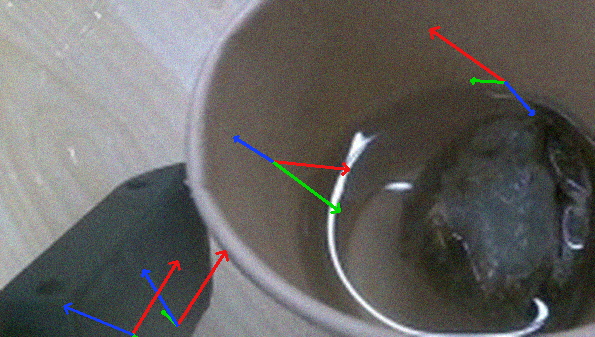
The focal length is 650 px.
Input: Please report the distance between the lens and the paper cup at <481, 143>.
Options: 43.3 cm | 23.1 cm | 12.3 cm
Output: 12.3 cm
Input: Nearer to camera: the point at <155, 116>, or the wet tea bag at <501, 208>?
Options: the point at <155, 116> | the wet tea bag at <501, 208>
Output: the wet tea bag at <501, 208>
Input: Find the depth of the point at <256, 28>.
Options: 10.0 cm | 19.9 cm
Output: 10.0 cm
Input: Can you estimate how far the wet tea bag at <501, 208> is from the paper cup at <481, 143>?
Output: 1.5 cm
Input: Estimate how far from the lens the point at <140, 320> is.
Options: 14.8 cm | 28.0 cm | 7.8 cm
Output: 7.8 cm
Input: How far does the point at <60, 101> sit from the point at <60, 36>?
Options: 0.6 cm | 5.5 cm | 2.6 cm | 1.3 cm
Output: 2.6 cm
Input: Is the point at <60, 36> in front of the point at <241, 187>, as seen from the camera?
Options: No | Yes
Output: No
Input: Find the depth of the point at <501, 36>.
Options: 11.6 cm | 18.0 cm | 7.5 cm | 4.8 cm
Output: 11.6 cm
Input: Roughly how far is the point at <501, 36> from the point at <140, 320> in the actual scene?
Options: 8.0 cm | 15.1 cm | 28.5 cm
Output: 8.0 cm
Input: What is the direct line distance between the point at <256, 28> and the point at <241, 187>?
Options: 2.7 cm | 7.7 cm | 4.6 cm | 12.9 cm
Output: 2.7 cm
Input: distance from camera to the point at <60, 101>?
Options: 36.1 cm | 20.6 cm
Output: 20.6 cm
